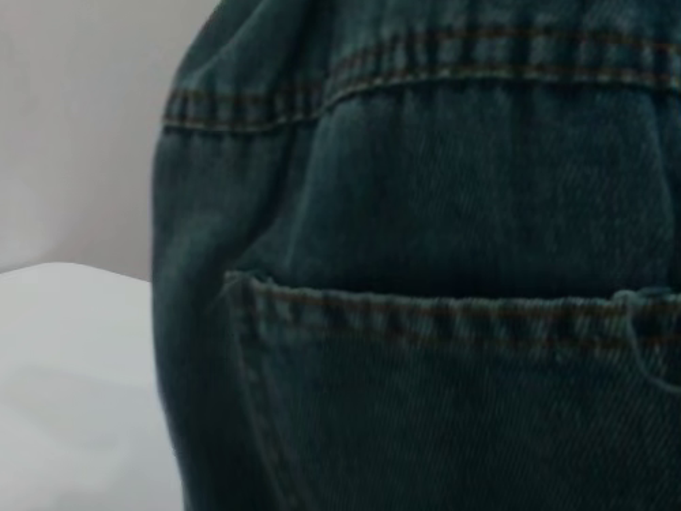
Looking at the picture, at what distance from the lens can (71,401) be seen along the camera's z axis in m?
0.428

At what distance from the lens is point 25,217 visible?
633 mm

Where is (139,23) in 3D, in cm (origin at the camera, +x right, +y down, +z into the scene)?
(-16.7, -19.2, 69.5)

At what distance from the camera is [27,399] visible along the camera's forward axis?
0.421 m

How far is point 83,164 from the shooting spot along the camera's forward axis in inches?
26.76

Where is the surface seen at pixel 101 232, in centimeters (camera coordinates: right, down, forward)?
(-21.1, -2.0, 72.9)

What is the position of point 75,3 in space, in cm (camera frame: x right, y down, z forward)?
(-19.6, -18.6, 62.0)

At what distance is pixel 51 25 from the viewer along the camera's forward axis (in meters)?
0.602

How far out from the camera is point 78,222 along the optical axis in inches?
27.40

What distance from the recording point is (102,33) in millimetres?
657

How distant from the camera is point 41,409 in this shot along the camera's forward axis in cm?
41.3

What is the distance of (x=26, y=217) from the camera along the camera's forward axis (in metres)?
0.633
